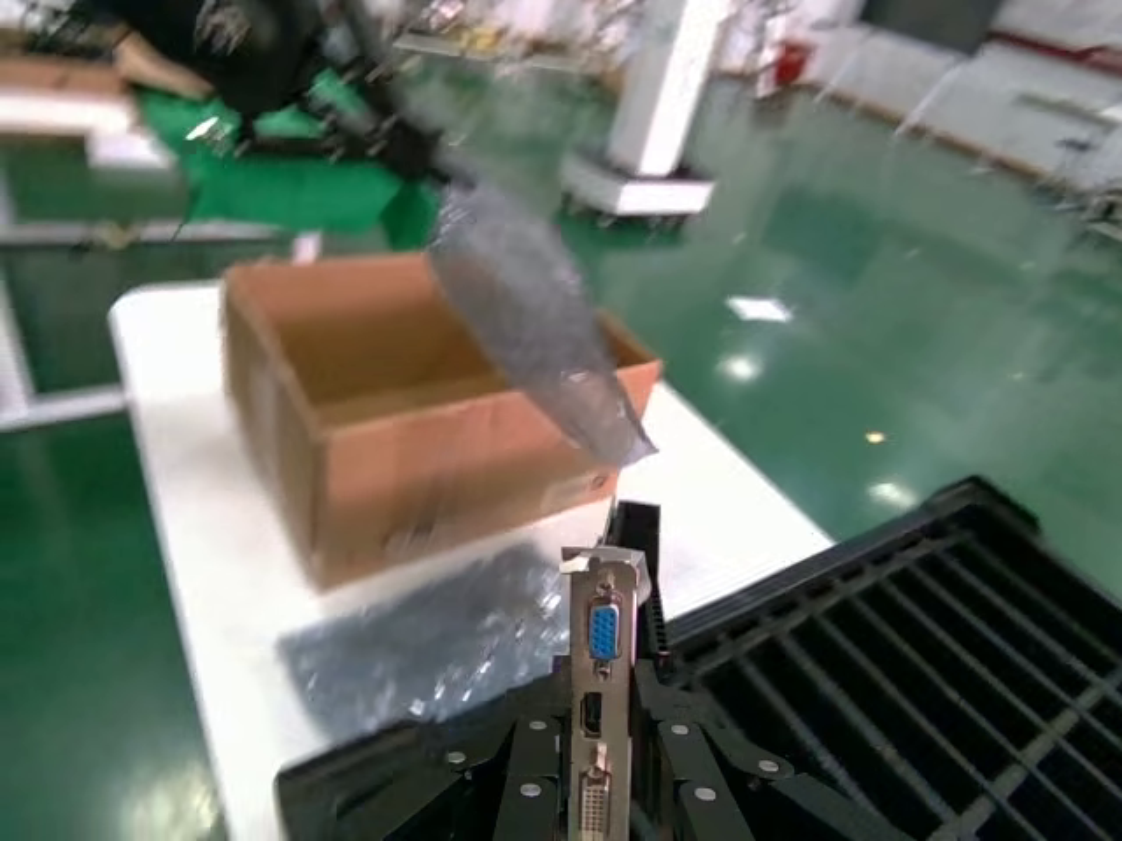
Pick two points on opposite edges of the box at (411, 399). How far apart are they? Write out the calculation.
Real size ≈ 28.7 cm
Opposite edges: (365, 258), (458, 544)
Size in pixels = √((458 - 365)² + (544 - 258)²) = 301 px
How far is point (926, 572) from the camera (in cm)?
53.9
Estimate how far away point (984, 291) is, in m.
3.856
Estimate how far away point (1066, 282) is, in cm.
436.1
